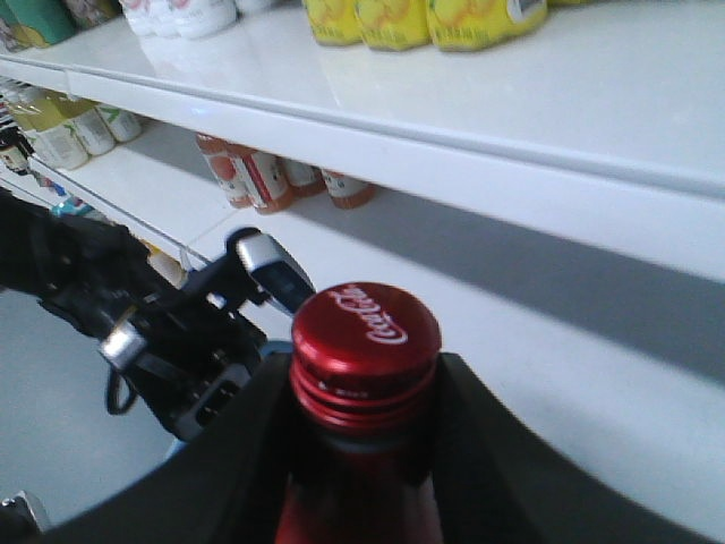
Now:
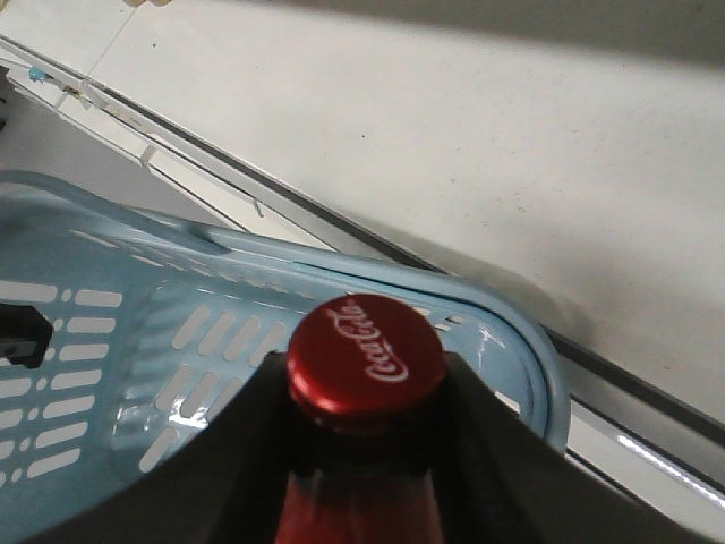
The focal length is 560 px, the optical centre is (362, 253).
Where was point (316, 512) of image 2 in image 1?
moved
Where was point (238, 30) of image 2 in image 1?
[330, 248]
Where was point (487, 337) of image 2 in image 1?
hidden
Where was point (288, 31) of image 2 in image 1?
[371, 260]
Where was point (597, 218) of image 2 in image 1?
[585, 420]
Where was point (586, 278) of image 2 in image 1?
[579, 453]
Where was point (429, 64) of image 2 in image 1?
[477, 308]
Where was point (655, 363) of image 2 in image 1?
hidden
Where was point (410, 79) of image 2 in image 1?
[464, 315]
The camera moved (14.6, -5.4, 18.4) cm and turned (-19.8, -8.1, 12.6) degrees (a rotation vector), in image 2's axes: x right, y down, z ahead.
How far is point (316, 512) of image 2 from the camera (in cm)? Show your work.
Same point in image 1: it moved, so can't triangulate
Estimated depth ≈ 9.7 cm
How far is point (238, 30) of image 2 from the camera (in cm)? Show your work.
Same point in image 1: (330, 248)
Lens distortion: small
With the camera's turn undone = (330, 248) rotated by (19.8, 8.1, -12.6) degrees = (387, 46)
Shift in x = 387 - 238 = 149 px
Pixels from centre = 387 - 362 = 25 px
Depth = (focal length · move right - pixels from centre · move ahead) / shift = (560 · 14.6 - 25 · 18.4) / 149 = (8176 - 460) / 149 = 7716 / 149 = 51.8 cm
